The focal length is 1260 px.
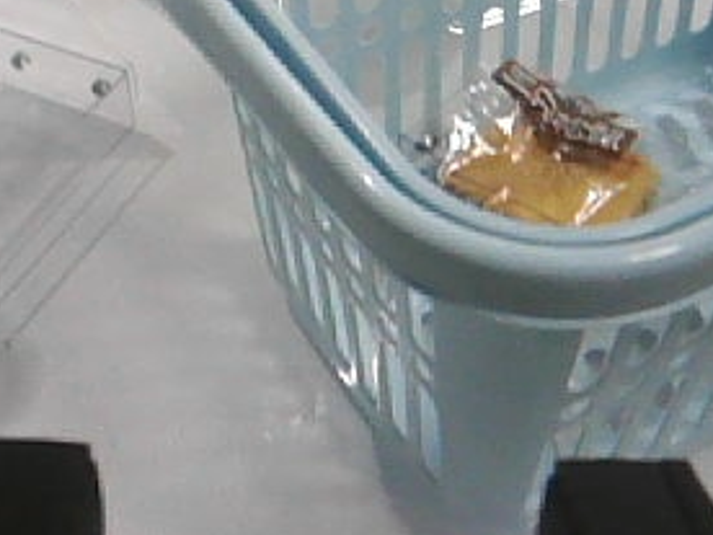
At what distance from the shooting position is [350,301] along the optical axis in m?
0.41

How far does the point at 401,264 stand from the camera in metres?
0.30

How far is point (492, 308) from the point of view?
291 millimetres

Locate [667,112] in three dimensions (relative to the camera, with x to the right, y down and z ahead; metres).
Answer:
(0.140, -0.070, 0.572)

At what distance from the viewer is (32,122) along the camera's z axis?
0.58m

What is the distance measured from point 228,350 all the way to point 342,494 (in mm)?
78

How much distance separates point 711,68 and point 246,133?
261 mm

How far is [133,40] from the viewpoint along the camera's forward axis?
61.7 centimetres

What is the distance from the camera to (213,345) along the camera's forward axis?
49.2 centimetres

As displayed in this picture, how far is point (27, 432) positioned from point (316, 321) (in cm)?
11.4

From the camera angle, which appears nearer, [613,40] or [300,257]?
[300,257]

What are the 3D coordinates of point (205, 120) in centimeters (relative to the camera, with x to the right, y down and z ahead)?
(-6.9, -6.8, 57.9)

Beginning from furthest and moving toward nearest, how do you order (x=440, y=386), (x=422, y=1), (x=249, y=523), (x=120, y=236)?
(x=120, y=236) → (x=422, y=1) → (x=249, y=523) → (x=440, y=386)

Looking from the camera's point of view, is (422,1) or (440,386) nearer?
(440,386)

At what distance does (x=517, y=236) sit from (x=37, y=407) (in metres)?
0.25

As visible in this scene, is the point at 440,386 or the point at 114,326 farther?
the point at 114,326

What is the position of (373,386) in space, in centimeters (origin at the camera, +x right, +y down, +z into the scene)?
(0.6, 4.1, 43.9)

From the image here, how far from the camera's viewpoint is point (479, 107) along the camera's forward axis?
0.49 metres

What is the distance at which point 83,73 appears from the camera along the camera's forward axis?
1.971 feet

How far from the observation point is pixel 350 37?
489 mm

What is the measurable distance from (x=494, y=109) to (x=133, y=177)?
16.3cm

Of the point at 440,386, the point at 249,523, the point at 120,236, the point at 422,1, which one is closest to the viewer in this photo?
the point at 440,386

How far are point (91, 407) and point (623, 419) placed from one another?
19.5 cm
